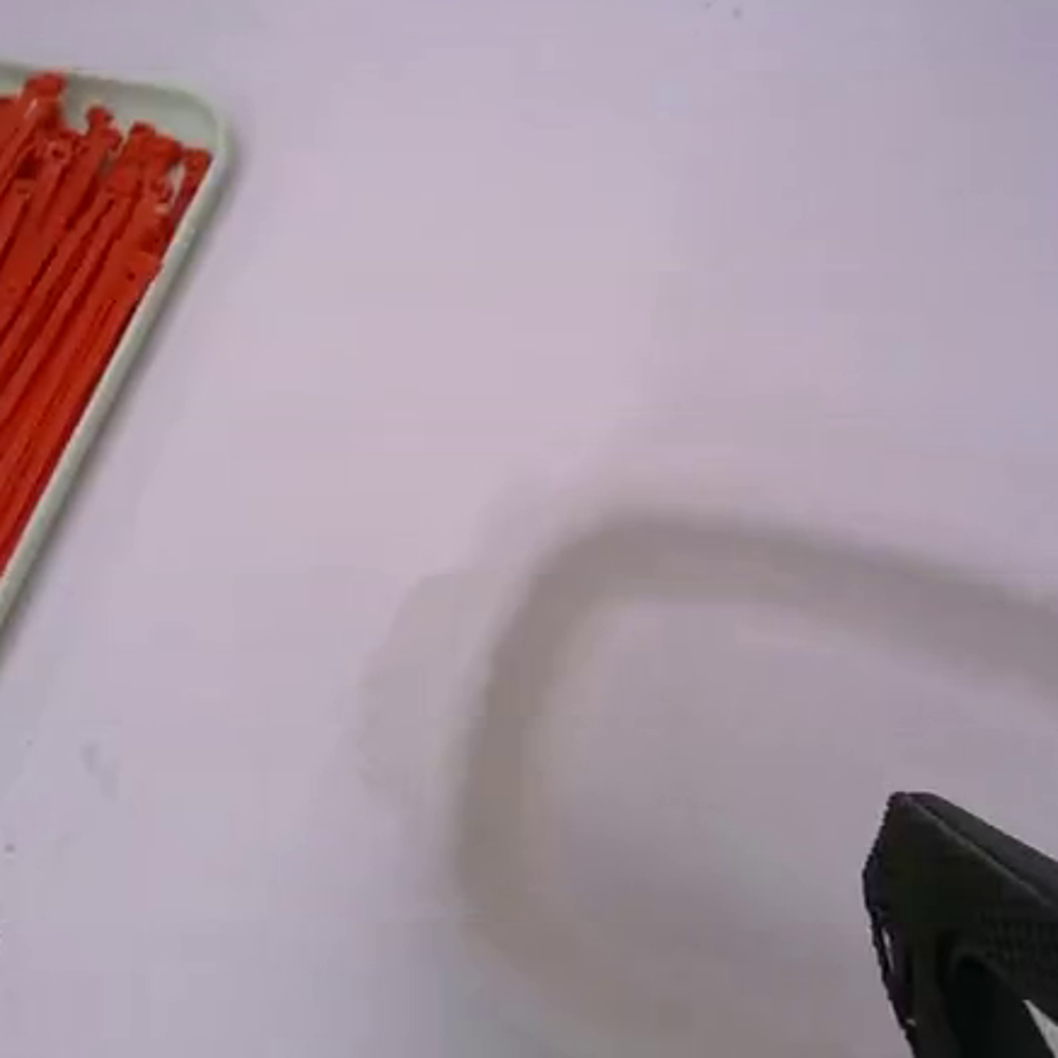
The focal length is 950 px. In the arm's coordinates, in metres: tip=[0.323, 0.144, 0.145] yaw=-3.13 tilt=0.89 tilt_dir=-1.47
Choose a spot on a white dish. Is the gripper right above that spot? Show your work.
White dish: pixel (809, 640)
Going straight down, the gripper lands at: (505, 906)
Gap right in the picture ≈ 0.091 m
Gap up in the picture ≈ 0.071 m
Picture right, in the arm's axes = (cos(yaw), sin(yaw)) = (cos(-3.13), sin(-3.13)) = (-1.000, -0.012)
Picture up, in the arm's axes = (-sin(yaw), cos(yaw)) = (0.012, -1.000)
Move = gap right · picture right + gap up · picture up = 0.091 · (-1.000, -0.012) + 0.071 · (0.012, -1.000) = (-0.090, -0.072) m
Goal = tip + move = (0.323, 0.144) + (-0.090, -0.072) = (0.233, 0.072) m
Length of the move = √((-0.090)² + (-0.072)²) = 0.115 m
Lined up (within 0.02 m)? 0.115 ≥ 0.02, so no
